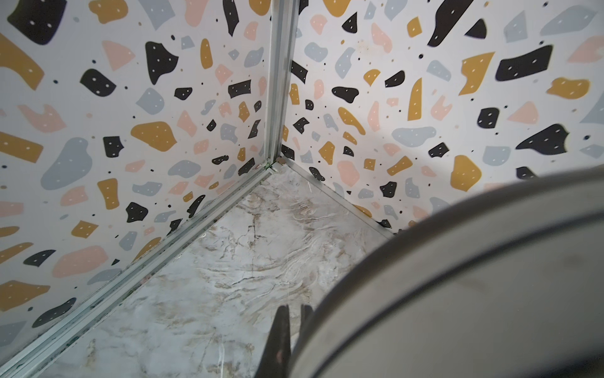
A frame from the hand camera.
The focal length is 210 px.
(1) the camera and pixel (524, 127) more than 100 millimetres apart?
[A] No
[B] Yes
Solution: [B]
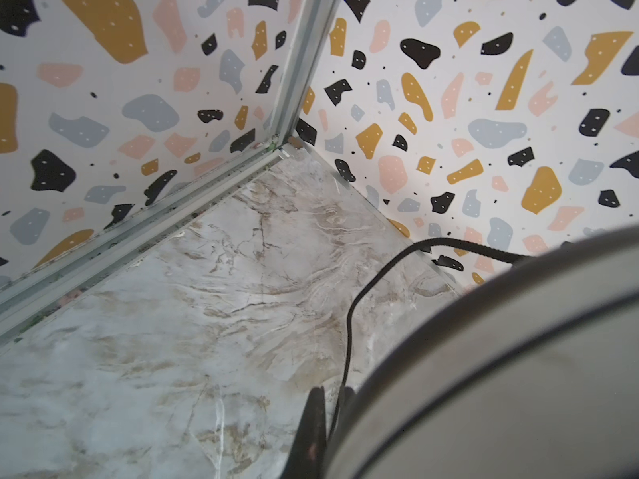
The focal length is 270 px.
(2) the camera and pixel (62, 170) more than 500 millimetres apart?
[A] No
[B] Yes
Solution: [A]
